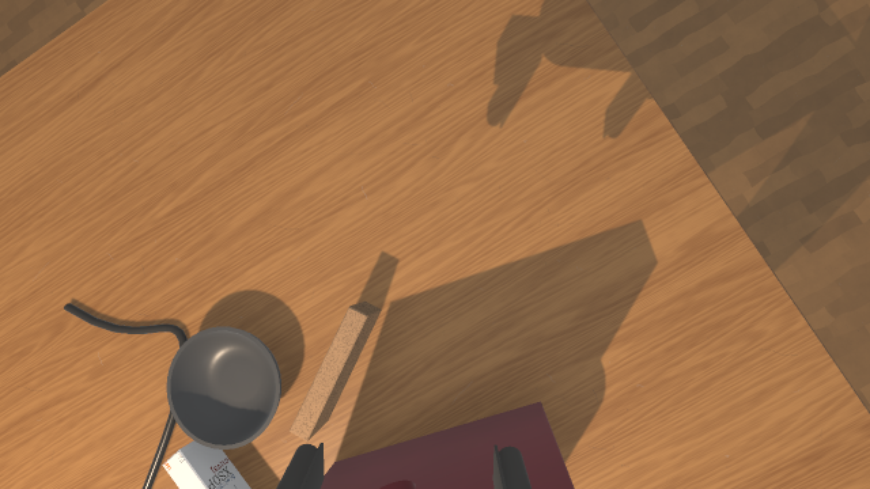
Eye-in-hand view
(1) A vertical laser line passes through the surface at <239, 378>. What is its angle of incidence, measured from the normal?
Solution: about 0 degrees
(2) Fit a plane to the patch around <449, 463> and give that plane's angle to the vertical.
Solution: about 0 degrees
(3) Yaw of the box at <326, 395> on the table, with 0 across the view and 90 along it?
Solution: about 64 degrees
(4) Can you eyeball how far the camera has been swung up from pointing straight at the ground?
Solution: about 7 degrees
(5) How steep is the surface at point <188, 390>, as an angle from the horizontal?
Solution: about 56 degrees
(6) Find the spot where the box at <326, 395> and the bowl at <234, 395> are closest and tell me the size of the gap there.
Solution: about 0.018 meters
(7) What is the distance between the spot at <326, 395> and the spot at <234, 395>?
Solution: about 0.094 meters
